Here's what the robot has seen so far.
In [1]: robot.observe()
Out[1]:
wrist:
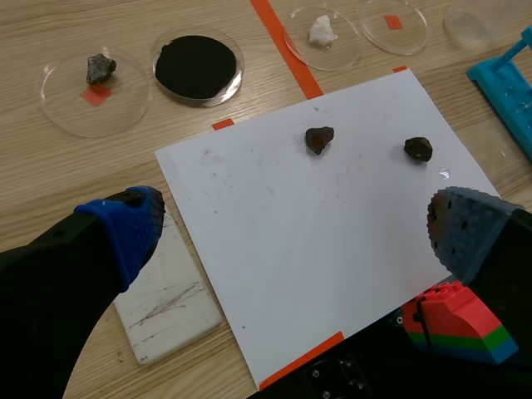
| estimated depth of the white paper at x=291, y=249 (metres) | 0.273 |
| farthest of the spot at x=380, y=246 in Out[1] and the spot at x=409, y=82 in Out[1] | spot at x=409, y=82 in Out[1] |
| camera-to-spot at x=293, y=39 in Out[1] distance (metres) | 0.349 |
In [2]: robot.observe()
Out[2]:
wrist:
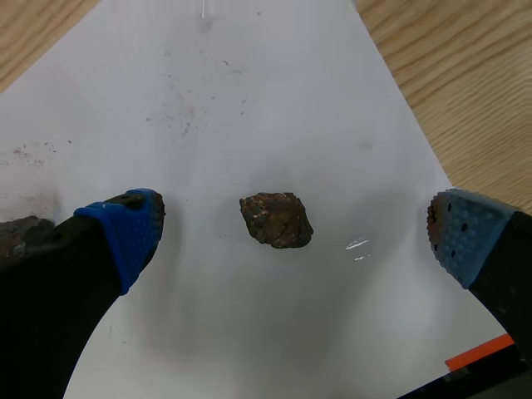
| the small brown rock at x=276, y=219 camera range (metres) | 0.108 |
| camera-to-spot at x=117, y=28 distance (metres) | 0.105 |
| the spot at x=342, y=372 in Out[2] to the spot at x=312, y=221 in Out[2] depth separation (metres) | 0.028 |
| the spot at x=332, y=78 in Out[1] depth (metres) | 0.342 |
